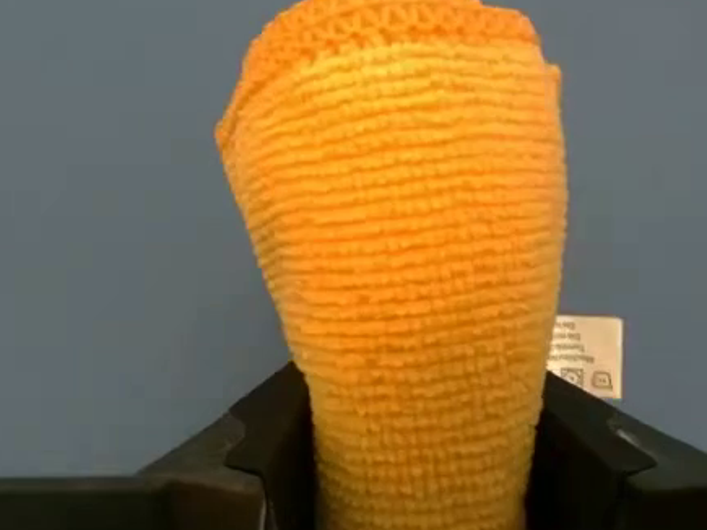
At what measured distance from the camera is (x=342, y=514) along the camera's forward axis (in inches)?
3.03

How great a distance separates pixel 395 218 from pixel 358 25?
0.026 meters

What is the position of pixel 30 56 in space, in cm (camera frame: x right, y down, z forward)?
(-10.8, -7.0, 17.7)

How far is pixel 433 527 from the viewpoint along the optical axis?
2.86 inches

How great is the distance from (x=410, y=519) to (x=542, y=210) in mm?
47

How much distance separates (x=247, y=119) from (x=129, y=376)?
0.357ft

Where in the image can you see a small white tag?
[585,355]

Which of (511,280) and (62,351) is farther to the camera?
(62,351)

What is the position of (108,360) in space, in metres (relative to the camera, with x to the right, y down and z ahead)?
(-0.073, 0.028, 0.156)

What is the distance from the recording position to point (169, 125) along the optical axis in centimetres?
17.5

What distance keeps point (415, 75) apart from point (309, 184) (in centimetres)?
2.0

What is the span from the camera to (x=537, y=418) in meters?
0.076

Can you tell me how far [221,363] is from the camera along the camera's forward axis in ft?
0.519

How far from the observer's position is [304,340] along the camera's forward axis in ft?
0.250

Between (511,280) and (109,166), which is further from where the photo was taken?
(109,166)

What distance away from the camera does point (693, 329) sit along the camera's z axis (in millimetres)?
172

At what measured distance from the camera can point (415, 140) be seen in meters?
0.069
